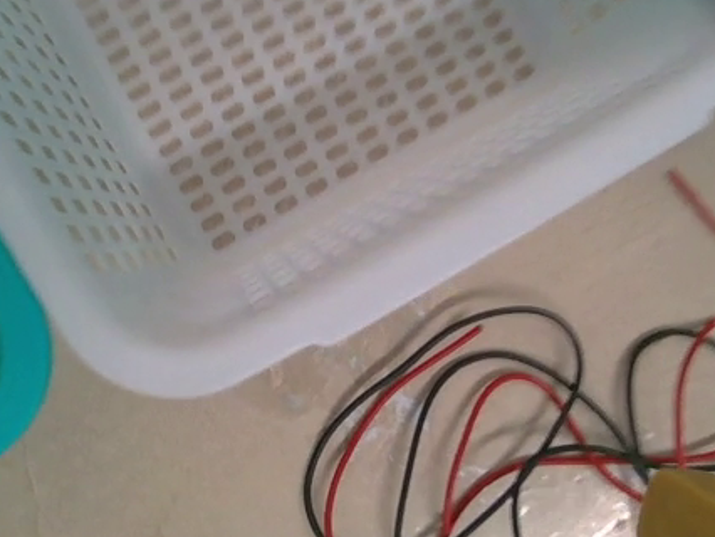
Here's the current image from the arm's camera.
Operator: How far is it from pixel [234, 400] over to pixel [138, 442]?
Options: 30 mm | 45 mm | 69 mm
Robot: 45 mm
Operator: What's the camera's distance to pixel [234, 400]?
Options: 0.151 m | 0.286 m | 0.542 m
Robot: 0.286 m
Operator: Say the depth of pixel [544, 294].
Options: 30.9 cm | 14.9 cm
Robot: 30.9 cm
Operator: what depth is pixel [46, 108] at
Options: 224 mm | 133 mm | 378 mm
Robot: 224 mm
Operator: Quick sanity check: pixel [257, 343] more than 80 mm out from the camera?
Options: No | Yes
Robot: Yes
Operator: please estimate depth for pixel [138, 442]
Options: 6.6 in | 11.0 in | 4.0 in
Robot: 11.0 in
